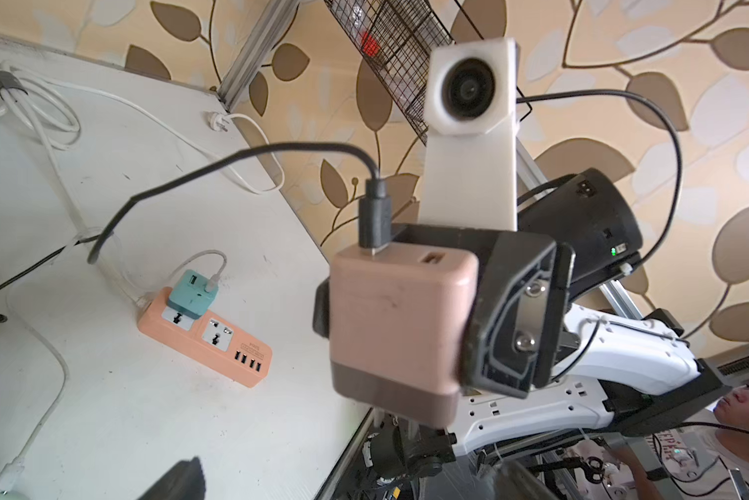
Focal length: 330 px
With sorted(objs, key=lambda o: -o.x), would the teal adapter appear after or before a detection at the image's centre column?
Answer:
after
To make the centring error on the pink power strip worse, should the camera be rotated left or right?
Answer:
right
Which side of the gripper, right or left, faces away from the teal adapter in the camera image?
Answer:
right
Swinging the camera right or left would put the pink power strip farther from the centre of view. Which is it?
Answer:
right
